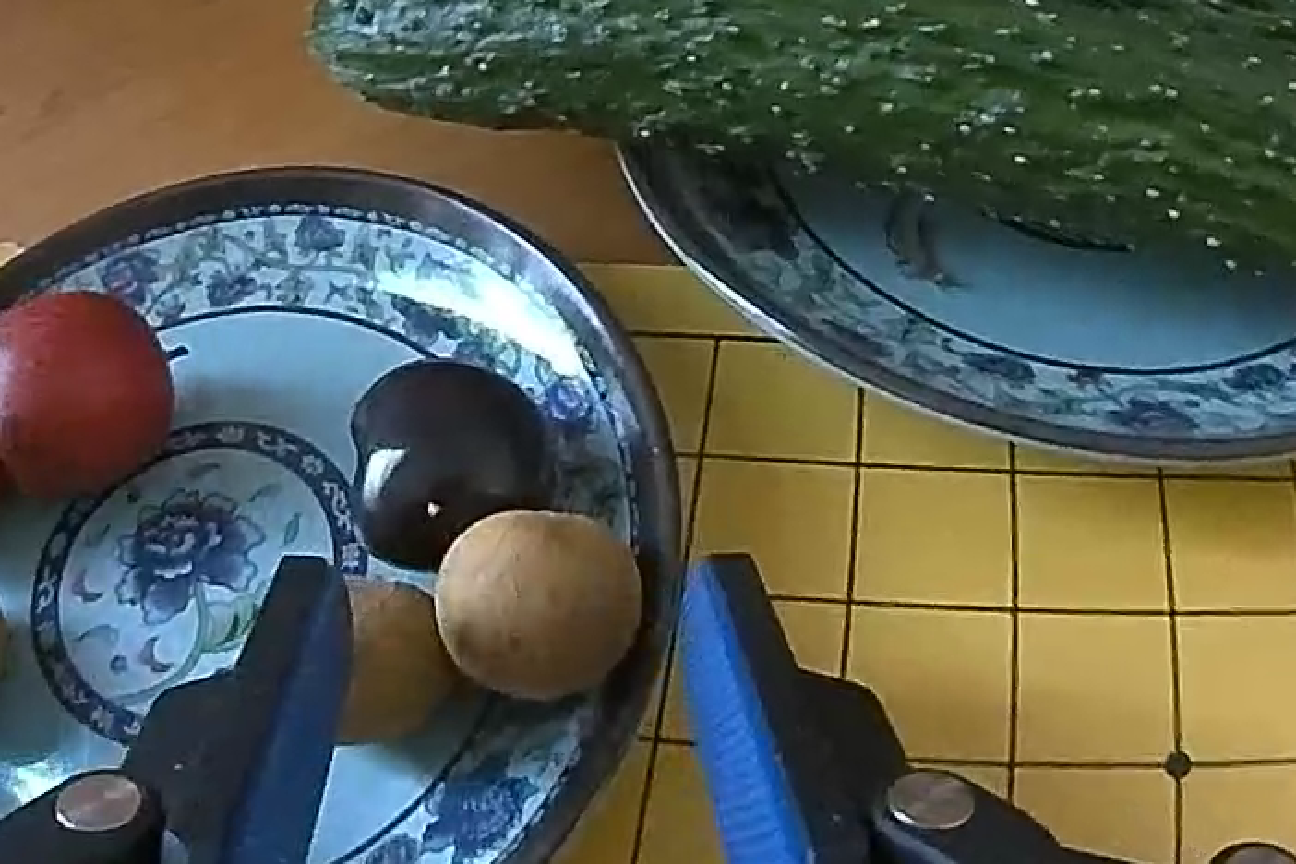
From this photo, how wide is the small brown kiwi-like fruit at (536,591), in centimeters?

2.4 cm.

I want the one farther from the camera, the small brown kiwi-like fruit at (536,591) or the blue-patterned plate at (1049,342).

The blue-patterned plate.

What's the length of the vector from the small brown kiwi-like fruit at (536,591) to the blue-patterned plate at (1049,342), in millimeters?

90 mm.

